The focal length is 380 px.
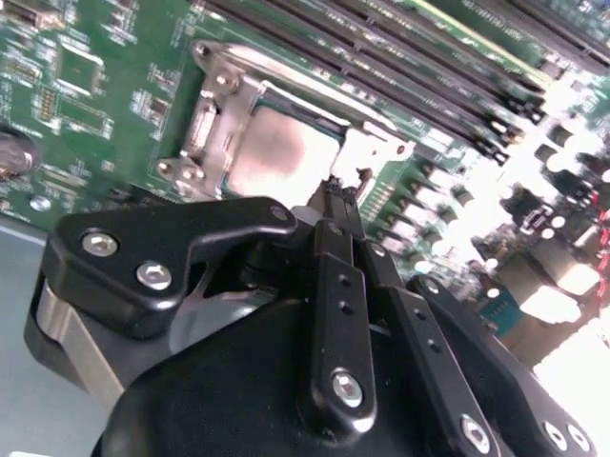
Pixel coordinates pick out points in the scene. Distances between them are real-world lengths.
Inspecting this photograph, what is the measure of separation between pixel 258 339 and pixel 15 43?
0.530 ft

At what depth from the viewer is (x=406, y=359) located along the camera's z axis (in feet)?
0.265

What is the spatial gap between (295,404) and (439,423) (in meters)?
0.025

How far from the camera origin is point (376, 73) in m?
0.152

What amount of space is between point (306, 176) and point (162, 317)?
112 millimetres

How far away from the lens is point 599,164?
0.171 metres

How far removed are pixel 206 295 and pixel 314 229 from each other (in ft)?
0.131

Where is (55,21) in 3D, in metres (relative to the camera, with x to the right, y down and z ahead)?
(-0.095, -0.079, 0.143)

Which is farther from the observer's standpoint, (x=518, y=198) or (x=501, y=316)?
(x=501, y=316)

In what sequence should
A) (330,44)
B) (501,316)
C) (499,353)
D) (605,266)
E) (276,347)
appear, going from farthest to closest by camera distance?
1. (501,316)
2. (605,266)
3. (330,44)
4. (499,353)
5. (276,347)

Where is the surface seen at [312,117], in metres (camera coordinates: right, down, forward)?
(0.003, -0.046, 0.160)

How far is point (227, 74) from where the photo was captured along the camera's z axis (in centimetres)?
14.9

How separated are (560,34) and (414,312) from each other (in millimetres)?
127

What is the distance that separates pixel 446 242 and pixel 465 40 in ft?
0.308

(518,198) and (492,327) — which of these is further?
(492,327)

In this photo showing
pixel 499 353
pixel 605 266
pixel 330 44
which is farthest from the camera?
pixel 605 266

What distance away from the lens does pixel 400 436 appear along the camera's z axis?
0.067 m

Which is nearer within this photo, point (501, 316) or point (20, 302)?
point (20, 302)

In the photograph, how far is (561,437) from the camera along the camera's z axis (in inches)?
3.09

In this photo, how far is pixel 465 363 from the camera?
0.319 ft

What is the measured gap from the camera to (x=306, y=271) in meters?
0.103

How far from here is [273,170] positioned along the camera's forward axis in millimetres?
169

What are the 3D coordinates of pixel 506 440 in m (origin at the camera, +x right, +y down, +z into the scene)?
(0.045, 0.047, 0.082)
